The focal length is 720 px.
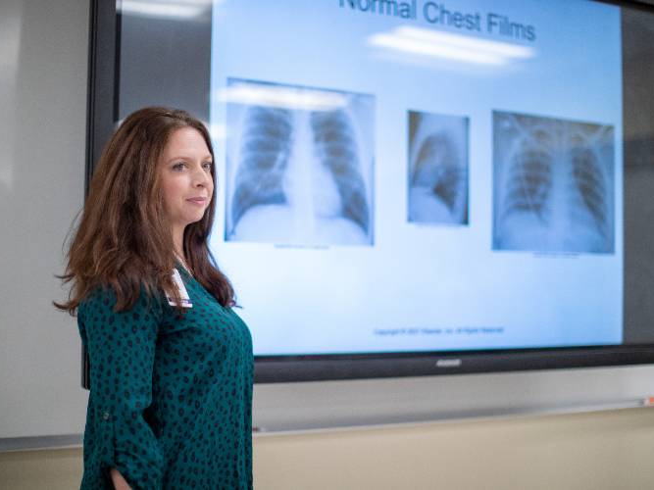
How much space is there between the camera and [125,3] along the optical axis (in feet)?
5.90

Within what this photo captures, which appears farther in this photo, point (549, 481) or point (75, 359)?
point (549, 481)

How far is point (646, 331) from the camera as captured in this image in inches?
99.5

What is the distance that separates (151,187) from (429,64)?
4.11 feet

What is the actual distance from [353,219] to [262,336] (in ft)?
1.43

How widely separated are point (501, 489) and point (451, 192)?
3.37 ft

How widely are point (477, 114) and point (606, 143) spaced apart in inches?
21.0

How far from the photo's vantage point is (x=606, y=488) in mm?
2634

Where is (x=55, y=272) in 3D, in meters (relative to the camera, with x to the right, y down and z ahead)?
(-0.70, 0.07, 1.85)

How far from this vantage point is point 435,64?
7.44 ft

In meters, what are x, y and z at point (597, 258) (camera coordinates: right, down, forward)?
(0.94, 0.05, 2.50)

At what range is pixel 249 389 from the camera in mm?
1415

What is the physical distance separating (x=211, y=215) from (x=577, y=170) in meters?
1.45

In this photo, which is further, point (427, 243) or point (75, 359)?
point (427, 243)

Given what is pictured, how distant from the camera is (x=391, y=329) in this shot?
84.8 inches

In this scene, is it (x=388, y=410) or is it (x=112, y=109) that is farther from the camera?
(x=388, y=410)

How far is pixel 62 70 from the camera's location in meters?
1.88

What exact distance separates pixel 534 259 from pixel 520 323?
225mm

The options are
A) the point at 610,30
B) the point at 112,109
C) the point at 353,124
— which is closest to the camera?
the point at 112,109

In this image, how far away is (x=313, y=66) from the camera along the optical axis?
206 cm

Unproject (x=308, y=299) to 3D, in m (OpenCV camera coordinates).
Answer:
(-0.05, 0.15, 2.04)

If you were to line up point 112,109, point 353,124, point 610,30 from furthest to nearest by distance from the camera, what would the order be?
1. point 610,30
2. point 353,124
3. point 112,109

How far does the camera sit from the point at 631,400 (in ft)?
8.80
